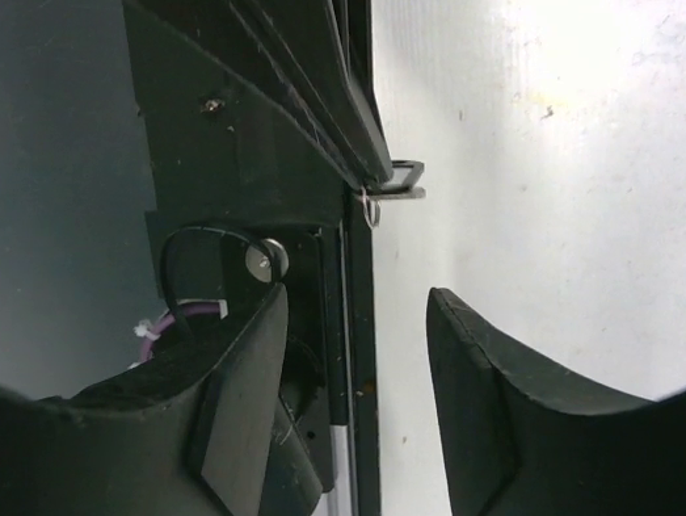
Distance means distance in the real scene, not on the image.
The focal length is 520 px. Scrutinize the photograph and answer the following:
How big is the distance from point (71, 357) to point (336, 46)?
393 mm

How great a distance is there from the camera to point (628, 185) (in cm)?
28.9

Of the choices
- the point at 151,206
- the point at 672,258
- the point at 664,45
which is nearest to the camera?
the point at 664,45

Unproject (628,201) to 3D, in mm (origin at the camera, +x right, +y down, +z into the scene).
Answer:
(167, -33, 291)

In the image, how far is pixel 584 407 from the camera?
62 millimetres

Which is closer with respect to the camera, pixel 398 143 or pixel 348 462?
pixel 398 143

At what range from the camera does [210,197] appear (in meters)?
0.353

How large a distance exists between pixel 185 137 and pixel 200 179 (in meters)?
0.029

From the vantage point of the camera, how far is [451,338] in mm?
108

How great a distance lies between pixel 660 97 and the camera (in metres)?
0.272

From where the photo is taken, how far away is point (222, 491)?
87mm

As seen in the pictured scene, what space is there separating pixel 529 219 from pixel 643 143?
7.6 centimetres

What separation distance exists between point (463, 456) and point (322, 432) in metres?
0.283

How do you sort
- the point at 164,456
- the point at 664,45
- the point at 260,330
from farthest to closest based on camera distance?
the point at 664,45, the point at 260,330, the point at 164,456

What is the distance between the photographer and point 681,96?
270 mm

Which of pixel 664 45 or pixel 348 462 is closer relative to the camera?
pixel 664 45

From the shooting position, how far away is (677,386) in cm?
31.4

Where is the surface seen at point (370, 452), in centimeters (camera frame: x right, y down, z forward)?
(2.0, 14.1, 38.1)

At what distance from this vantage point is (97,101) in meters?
0.353

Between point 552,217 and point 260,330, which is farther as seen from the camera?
point 552,217

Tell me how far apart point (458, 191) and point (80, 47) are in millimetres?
268

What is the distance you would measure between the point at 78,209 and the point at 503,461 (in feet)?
1.252

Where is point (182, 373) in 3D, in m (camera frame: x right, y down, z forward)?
(-0.026, 0.019, 0.085)
